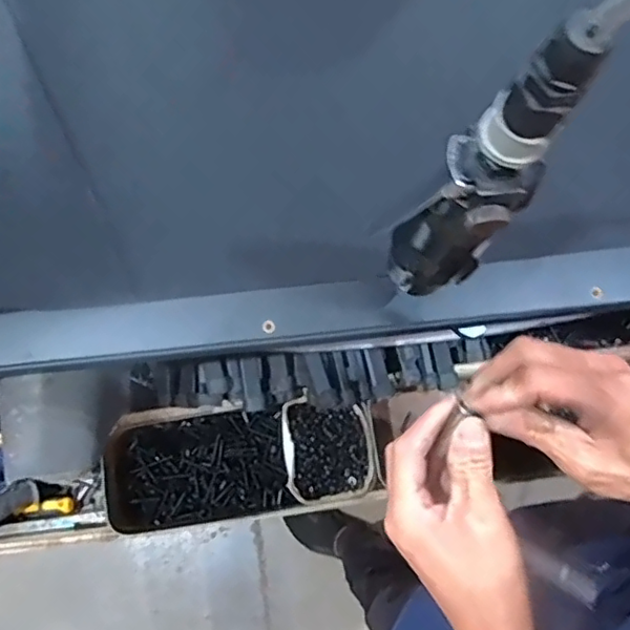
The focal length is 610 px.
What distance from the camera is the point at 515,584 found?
1.117ft

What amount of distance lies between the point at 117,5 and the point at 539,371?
0.450m

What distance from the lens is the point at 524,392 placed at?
1.170 ft

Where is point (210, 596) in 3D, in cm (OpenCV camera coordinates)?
(-22.2, 59.8, 129.6)

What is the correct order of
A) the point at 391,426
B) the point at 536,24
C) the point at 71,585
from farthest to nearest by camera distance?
1. the point at 71,585
2. the point at 391,426
3. the point at 536,24

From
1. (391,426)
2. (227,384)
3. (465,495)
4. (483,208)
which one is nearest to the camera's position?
(483,208)

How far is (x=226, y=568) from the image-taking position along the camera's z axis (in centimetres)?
130.2

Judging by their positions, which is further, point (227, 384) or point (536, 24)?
point (227, 384)

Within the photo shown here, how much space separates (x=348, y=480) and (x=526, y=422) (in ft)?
1.278

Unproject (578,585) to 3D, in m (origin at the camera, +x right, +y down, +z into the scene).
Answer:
(0.169, 0.173, 0.392)

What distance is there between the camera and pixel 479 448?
0.369 metres

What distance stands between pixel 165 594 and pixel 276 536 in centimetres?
26.2

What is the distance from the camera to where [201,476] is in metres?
0.746

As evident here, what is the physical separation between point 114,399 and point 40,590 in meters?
1.045

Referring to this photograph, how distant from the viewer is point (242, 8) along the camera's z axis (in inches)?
20.84

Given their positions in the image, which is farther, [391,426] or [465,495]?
[391,426]

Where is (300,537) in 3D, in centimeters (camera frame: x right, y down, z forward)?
(-3.0, 47.1, 129.6)

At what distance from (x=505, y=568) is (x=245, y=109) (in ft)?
1.378

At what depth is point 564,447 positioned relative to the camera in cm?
36.2

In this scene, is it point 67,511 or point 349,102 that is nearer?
point 349,102

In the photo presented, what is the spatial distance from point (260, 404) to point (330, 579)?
753 millimetres

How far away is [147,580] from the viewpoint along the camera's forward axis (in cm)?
128.5

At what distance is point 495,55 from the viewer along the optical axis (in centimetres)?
51.9
